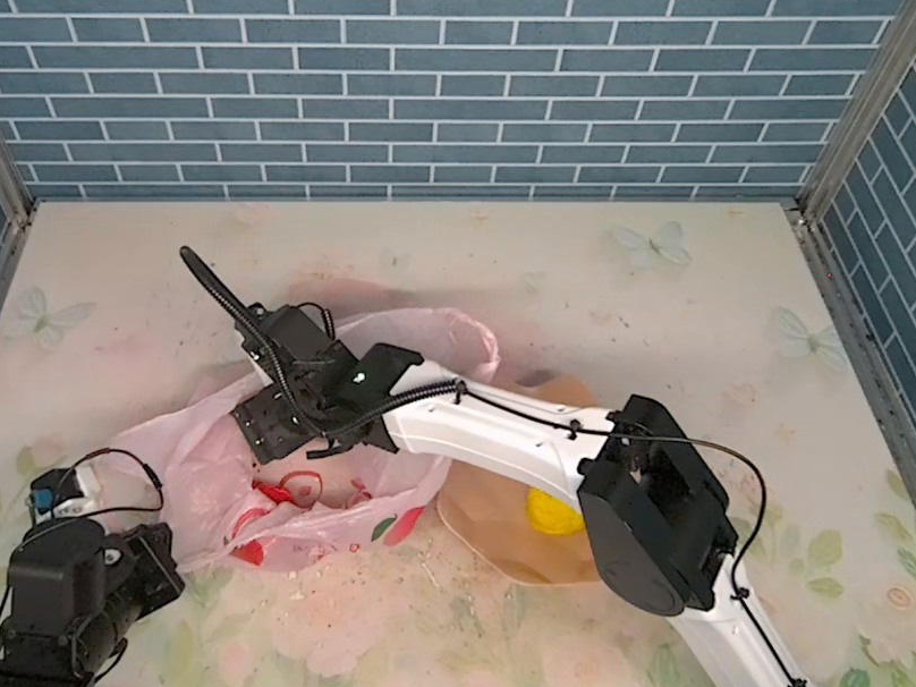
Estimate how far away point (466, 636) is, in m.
0.85
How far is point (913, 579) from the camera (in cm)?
89.0
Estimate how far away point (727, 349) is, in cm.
107.5
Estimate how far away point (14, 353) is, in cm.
107.5
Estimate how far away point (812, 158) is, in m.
1.22
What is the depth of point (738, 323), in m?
1.11
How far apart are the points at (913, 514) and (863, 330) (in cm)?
29.8
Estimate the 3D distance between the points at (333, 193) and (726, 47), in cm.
57.8
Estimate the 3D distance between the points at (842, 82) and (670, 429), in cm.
77.7
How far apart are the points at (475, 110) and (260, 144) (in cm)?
30.9
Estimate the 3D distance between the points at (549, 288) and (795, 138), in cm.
42.1
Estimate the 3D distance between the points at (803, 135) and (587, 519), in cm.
87.6
